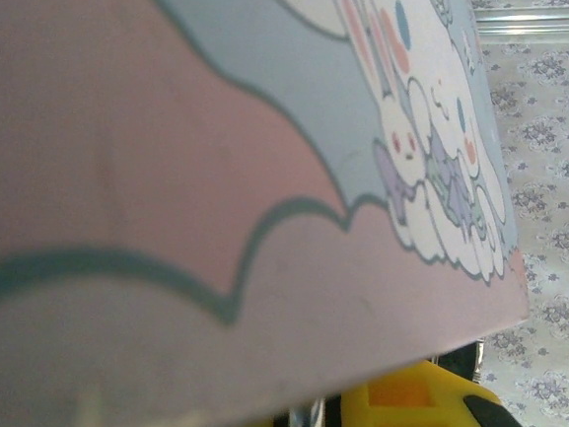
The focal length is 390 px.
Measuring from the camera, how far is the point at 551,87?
2.061ft

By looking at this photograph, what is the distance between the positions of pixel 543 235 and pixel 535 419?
0.281m

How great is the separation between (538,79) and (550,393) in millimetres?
508

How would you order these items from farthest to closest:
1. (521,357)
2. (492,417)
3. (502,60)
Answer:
(502,60) > (521,357) > (492,417)

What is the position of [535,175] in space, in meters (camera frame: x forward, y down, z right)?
(0.619, -0.064, 0.416)

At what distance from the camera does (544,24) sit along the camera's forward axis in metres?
0.625

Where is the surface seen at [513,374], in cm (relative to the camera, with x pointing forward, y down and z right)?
(58.7, 25.1, 35.7)

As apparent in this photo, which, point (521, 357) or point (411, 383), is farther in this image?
point (521, 357)

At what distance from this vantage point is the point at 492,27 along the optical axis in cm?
65.9

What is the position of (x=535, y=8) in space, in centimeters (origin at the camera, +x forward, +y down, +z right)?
(62.1, -34.3, 42.0)

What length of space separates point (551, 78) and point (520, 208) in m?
0.230

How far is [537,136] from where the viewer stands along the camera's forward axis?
2.054 feet

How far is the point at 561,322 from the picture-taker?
22.58 inches

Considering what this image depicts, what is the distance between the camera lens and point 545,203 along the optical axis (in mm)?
607

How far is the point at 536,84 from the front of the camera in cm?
63.8

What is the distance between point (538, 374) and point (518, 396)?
0.155 ft

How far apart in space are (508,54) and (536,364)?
20.49 inches

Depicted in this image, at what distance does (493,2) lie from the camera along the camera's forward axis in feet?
2.079

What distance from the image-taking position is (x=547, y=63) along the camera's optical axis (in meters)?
0.636

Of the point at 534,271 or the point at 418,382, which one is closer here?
the point at 418,382

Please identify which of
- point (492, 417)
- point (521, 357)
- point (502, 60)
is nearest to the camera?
point (492, 417)

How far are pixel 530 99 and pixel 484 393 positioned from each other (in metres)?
0.731
